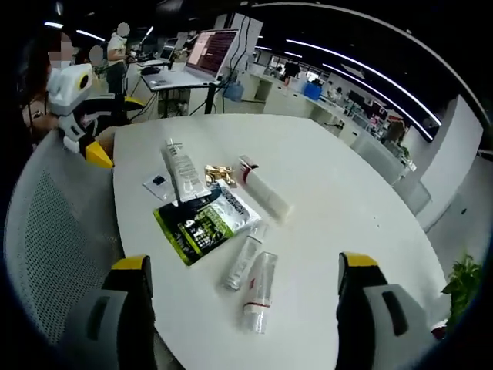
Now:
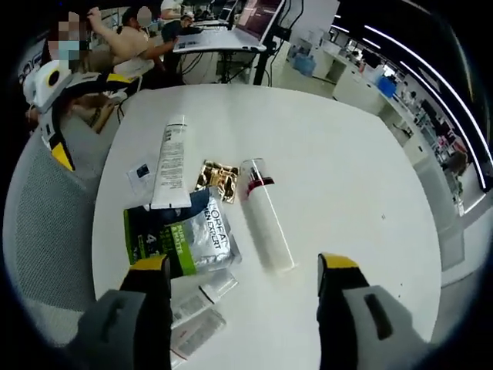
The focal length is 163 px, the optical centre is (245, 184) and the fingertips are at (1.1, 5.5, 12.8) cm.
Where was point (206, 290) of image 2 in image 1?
[254, 236]
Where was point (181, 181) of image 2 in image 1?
[198, 179]
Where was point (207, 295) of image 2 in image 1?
[256, 239]
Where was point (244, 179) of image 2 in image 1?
[238, 172]
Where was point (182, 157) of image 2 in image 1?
[192, 163]
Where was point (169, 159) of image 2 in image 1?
[182, 166]
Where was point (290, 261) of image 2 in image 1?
[288, 206]
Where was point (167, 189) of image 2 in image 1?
[189, 185]
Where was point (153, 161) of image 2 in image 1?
[164, 172]
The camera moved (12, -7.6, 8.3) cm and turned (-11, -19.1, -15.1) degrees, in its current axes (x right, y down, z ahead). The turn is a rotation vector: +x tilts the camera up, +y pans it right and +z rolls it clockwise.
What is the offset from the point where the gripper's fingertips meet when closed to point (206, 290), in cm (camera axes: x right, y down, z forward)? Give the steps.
In image 1: (254, 236)
Lens distortion: too large to triangulate
Estimated depth: about 15.1 cm
Right of the camera: about -4.4 cm
Down from the camera: about 12.0 cm
Offset = (right, down, depth) - fingertips = (-4.4, 12.0, 15.1) - (1.1, 5.5, 12.8) = (-5.5, 6.5, 2.3) cm
Would the fingertips close on that exact spot? no
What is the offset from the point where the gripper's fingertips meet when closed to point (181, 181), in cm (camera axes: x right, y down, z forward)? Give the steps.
In image 1: (198, 179)
Lens distortion: small
Corrected for the turn = (198, 179) rotated by (11, 19.1, 15.1) degrees = (260, 143)
Disparity in x = 260 - 181 = 79 px
Pixels from centre = 260 - 245 = 15 px
Depth = (focal length * move right - pixels from centre * move ahead) / disparity = (163 * 12 - 15 * 8.3) / 79 = (1956 - 124.5) / 79 = 1831.5 / 79 = 23.2 cm
Right of the camera: about -9.6 cm
Down from the camera: about -0.5 cm
Offset = (right, down, depth) - fingertips = (-9.6, -0.5, 23.2) - (1.1, 5.5, 12.8) = (-10.7, -6.0, 10.4) cm
Would the fingertips close on that exact spot? no
